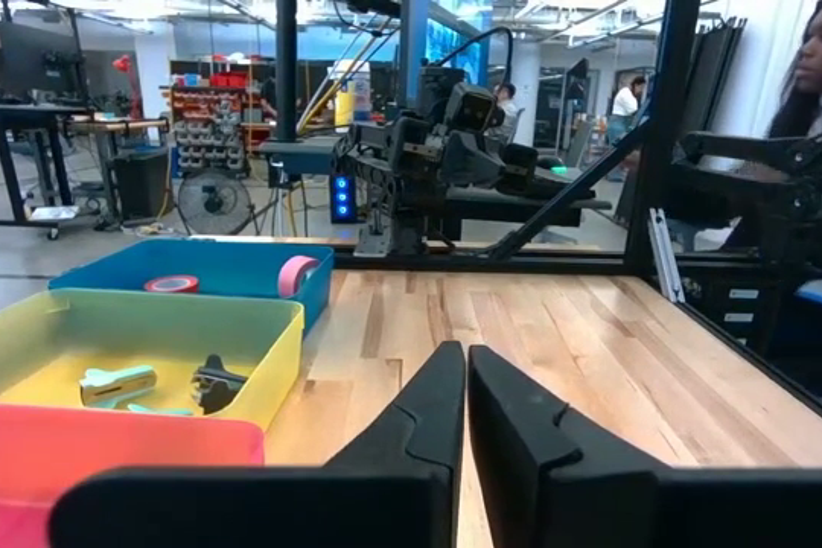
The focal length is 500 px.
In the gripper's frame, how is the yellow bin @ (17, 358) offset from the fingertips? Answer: Left by 31.0 cm; down by 12.4 cm; forward by 22.3 cm
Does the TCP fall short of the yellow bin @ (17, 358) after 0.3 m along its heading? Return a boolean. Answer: False
